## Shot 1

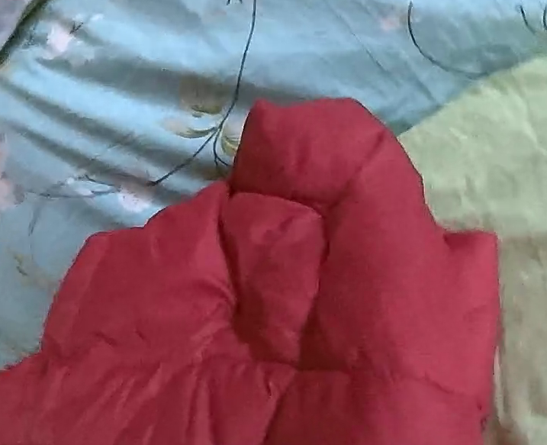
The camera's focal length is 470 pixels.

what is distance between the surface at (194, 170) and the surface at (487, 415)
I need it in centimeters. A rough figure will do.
28 centimeters

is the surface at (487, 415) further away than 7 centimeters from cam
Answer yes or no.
Yes

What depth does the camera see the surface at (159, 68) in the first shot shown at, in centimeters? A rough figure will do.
33 centimeters

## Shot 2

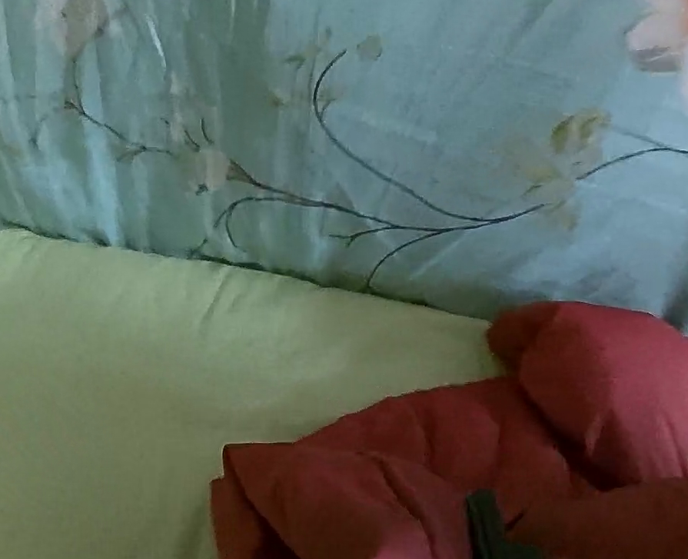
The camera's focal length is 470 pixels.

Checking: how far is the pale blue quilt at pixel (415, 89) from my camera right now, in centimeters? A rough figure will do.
17 centimeters

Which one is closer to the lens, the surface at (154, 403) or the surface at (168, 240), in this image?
The surface at (154, 403)

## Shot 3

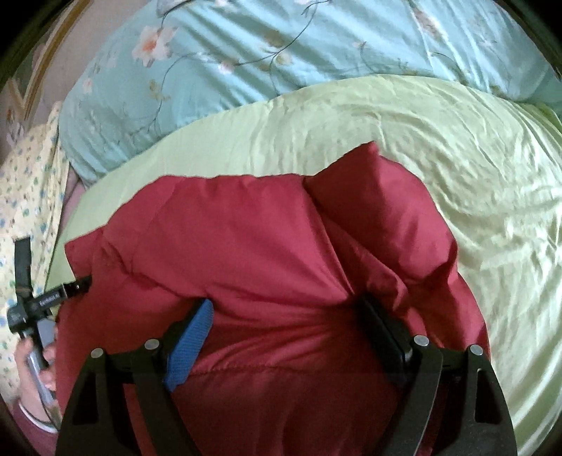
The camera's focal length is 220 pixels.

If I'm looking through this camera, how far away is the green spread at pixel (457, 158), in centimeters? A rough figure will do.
17 centimeters

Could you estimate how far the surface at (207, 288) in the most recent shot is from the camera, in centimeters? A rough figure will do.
11 centimeters

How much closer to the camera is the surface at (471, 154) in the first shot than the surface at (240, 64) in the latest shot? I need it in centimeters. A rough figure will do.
4 centimeters

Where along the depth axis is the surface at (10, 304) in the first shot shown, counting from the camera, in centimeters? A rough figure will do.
50 centimeters

